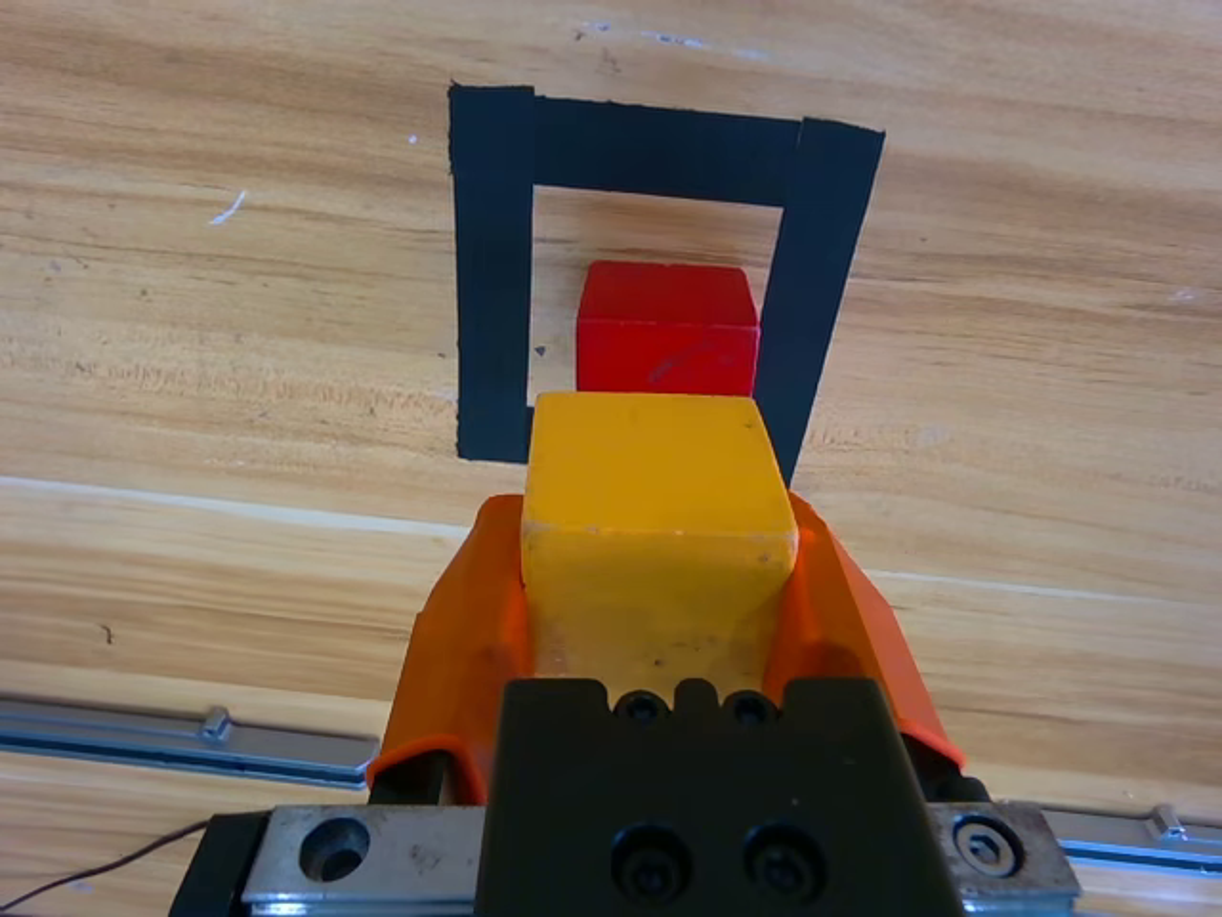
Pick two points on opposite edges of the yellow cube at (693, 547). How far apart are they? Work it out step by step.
True span ≈ 4.4 cm
Opposite edges: (522, 547), (797, 547)
Span in pixels = 797 - 522 = 275 px
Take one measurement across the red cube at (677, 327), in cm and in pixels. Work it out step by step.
True span ≈ 3.9 cm
Opposite edges: (577, 324), (758, 331)
Span in pixels = √((758 - 577)² + (331 - 324)²) = 181 px
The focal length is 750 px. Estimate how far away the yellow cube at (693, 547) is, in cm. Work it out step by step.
Distance from the camera = focal length × true span / span in pixels = 750 × 4.4 / 275 = 12.0 cm
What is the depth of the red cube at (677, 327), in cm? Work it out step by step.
Distance from the camera = focal length × true span / span in pixels = 750 × 3.9 / 181 = 16.2 cm
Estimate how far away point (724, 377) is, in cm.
16.6
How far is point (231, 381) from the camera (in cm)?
21.9
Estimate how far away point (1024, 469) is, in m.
0.220
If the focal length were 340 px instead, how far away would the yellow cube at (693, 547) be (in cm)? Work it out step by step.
Distance from the camera = focal length × true span / span in pixels = 340 × 4.4 / 275 = 5.4 cm
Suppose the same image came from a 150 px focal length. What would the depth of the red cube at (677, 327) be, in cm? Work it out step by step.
Distance from the camera = focal length × true span / span in pixels = 150 × 3.9 / 181 = 3.2 cm
